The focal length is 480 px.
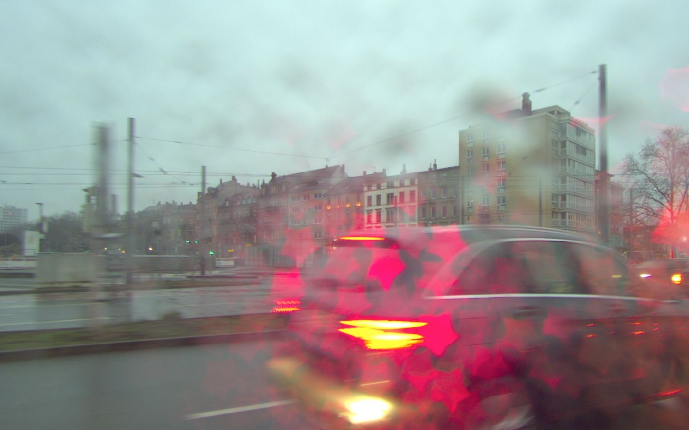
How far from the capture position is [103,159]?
8.01 meters

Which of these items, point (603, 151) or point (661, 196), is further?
point (661, 196)

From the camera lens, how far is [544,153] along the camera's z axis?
7334cm

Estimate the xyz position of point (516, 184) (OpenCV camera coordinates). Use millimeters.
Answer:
(27341, -4505, 75976)

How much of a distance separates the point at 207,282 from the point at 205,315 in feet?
32.0

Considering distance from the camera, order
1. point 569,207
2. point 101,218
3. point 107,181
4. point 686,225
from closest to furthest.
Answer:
point 107,181, point 101,218, point 686,225, point 569,207

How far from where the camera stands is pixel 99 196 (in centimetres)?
804

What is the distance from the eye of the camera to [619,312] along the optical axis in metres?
3.54

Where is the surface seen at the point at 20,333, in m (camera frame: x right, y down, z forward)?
(-5.03, 1.77, 7.44)

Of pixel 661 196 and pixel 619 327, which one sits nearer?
pixel 619 327

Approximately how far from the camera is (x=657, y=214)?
18.0m

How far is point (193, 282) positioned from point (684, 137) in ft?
64.0

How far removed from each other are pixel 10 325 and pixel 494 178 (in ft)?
255

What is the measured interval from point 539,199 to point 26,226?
67122 mm

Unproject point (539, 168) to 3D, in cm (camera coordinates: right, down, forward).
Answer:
(3001, -679, 7348)

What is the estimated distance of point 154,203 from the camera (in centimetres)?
3140

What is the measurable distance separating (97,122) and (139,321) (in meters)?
3.51

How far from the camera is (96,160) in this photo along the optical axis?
7.97 meters

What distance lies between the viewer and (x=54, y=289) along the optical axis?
18.0 m

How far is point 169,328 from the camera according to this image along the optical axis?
7697 mm

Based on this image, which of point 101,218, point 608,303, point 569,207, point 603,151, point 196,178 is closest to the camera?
point 608,303

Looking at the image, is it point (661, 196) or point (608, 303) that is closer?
point (608, 303)

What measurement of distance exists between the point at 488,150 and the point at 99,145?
3064 inches
